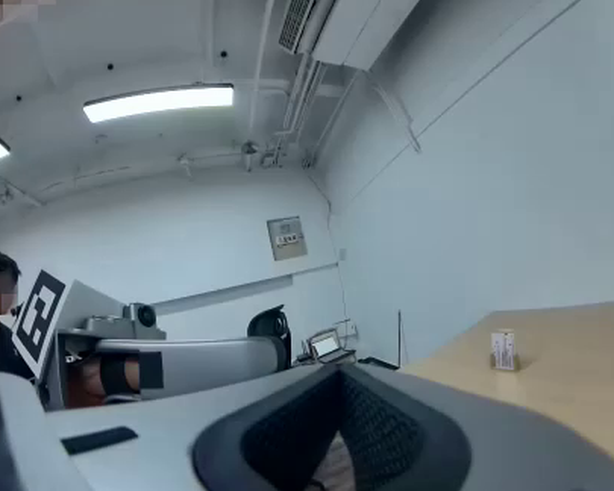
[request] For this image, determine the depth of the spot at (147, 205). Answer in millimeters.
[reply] 2563 mm
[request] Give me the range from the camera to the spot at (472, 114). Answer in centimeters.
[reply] 105.0 cm
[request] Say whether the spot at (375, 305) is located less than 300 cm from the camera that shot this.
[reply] Yes
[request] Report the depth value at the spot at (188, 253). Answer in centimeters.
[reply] 257.7 cm
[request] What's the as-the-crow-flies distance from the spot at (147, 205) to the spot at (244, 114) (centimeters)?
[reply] 158.0 cm
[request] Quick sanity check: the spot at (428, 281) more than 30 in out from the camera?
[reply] Yes
